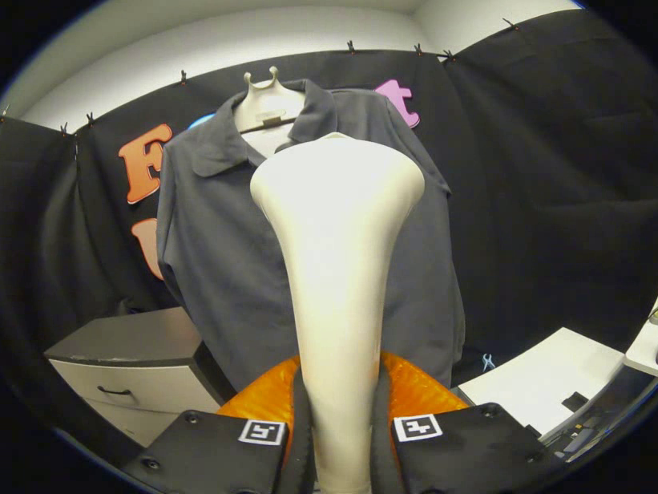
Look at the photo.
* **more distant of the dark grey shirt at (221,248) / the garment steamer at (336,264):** The dark grey shirt.
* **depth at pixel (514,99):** 77.5cm.
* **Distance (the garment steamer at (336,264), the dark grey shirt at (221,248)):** 31.2cm.
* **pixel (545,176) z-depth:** 80.5cm.
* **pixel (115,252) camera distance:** 96.0cm.
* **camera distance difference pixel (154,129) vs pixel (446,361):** 48.8cm.
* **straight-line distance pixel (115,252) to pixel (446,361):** 137.8cm.
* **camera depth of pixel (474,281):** 111.9cm.
